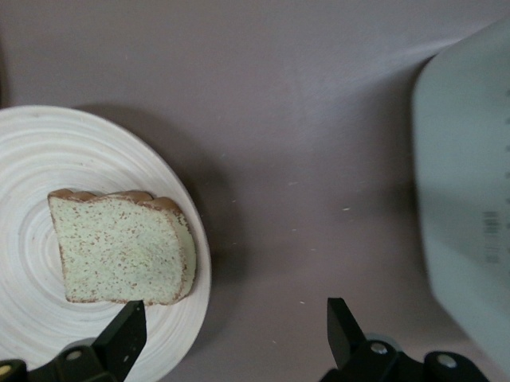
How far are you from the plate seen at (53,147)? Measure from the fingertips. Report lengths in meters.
0.243

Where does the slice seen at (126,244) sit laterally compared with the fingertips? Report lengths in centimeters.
left 11.2

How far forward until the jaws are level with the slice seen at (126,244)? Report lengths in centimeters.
12.9

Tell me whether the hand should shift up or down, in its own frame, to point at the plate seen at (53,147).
up

